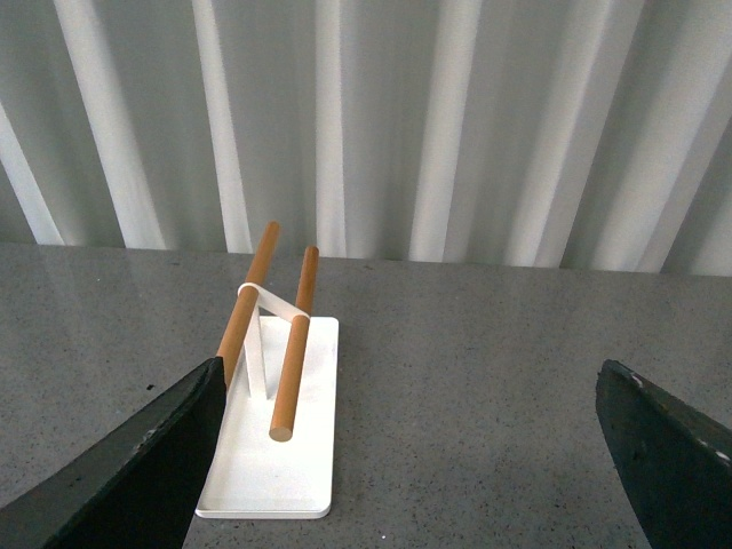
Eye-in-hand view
By my estimate, the spot at pixel (x=348, y=460) is 400 mm from the camera.
From the lens, the spot at pixel (x=77, y=50) is about 543 mm away.
Seen from the camera, the spot at pixel (x=689, y=144) lies further off than the spot at pixel (x=140, y=353) by about 88 mm.
The estimated distance from the spot at pixel (x=140, y=353) to the spot at pixel (x=77, y=50) is 372 mm.
Weighing the spot at pixel (x=428, y=57) against the spot at pixel (x=162, y=245) for camera distance, the nearer is the spot at pixel (x=428, y=57).
The z-distance from the camera to the spot at pixel (x=580, y=259) is 751 mm.
The segment joining the spot at pixel (x=162, y=245) and the spot at pixel (x=428, y=57) has a length of 471 mm.
